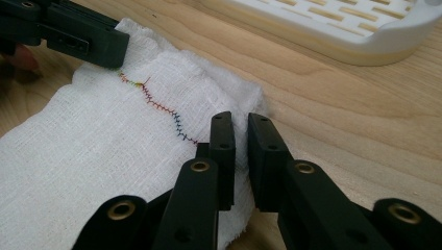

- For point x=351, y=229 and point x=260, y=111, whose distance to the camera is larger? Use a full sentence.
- For point x=351, y=229 versus point x=260, y=111, the deeper object is point x=260, y=111.
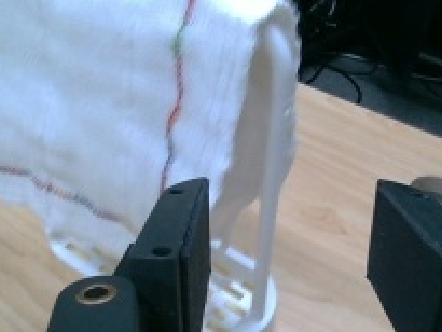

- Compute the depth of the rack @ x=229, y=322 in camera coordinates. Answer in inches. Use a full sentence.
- The rack @ x=229, y=322 sits 10.6 inches from the camera.
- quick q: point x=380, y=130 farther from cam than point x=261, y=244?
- yes
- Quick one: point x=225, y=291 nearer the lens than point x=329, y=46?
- yes
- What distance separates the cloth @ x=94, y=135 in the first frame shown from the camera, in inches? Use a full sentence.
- The cloth @ x=94, y=135 in the first frame shown is at a depth of 4.8 inches.
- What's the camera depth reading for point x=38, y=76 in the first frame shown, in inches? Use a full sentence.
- The range from the camera to point x=38, y=76 in the first frame shown is 6.5 inches.
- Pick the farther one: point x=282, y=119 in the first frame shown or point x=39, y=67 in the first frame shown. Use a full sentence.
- Depth comparison of point x=282, y=119 in the first frame shown and point x=39, y=67 in the first frame shown: the farther is point x=39, y=67 in the first frame shown.
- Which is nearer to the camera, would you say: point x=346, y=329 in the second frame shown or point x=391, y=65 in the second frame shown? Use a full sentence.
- The nearer to the camera, of point x=346, y=329 in the second frame shown and point x=391, y=65 in the second frame shown, is point x=346, y=329 in the second frame shown.
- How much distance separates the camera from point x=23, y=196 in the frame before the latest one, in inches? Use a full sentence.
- In camera coordinates, point x=23, y=196 in the frame before the latest one has a depth of 4.3 inches.
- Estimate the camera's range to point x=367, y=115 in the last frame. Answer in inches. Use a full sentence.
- In camera coordinates, point x=367, y=115 in the last frame has a depth of 18.5 inches.
